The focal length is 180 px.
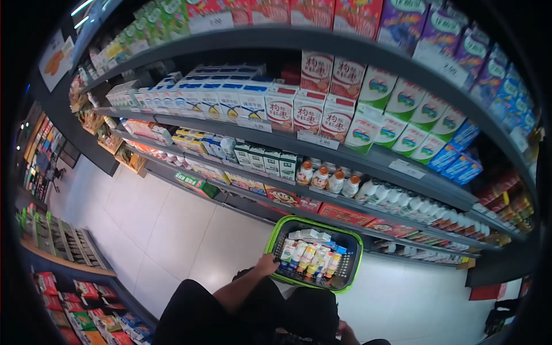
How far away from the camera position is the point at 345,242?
1.059 metres

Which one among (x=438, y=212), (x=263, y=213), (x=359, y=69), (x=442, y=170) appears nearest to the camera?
(x=359, y=69)

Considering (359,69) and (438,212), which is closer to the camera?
(359,69)

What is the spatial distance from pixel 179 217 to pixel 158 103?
3.807ft

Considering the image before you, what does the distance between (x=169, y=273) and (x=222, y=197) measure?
100.2cm

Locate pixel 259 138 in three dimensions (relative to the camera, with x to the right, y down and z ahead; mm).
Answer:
(-80, -146, 602)

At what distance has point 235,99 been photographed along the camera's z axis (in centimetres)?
38.5

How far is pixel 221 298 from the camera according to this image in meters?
0.385

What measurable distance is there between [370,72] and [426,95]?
13.0 cm

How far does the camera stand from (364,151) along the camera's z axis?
0.398 metres

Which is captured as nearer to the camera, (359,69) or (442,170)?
(359,69)

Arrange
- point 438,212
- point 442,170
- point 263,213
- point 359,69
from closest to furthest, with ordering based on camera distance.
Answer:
1. point 359,69
2. point 442,170
3. point 438,212
4. point 263,213

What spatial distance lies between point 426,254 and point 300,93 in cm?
143.3

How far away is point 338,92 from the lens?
343 mm

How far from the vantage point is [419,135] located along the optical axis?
32.6 cm

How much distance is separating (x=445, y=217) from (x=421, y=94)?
0.572 meters

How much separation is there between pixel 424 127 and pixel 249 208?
126.7 cm

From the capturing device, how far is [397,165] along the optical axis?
36.3 centimetres

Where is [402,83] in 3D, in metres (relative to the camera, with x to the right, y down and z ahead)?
(0.241, -0.194, 0.252)

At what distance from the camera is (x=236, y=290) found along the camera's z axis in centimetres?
45.3

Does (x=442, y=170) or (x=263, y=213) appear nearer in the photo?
(x=442, y=170)

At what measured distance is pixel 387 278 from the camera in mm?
1159

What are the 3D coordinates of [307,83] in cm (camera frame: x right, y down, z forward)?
(5.4, -21.4, 34.5)
